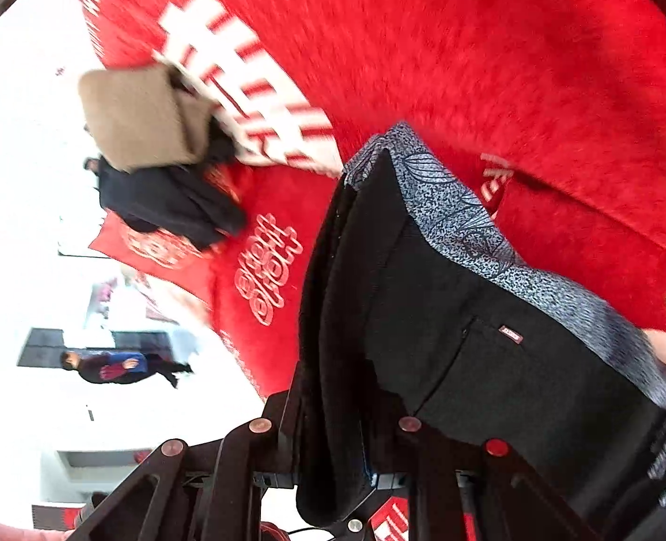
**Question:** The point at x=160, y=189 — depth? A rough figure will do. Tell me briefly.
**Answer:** Somewhere near 51cm.

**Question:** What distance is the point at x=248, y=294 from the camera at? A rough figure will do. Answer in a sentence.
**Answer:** Its depth is about 58cm.

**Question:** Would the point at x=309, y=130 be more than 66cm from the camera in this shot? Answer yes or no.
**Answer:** no

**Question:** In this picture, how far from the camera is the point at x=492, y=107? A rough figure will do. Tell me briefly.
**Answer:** 16cm from the camera.

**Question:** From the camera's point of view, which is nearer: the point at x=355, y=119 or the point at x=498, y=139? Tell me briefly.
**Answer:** the point at x=498, y=139

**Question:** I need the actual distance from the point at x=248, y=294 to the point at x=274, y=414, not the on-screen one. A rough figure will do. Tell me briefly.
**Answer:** Around 52cm.

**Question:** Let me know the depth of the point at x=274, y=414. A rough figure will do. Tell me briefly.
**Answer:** About 8cm from the camera.

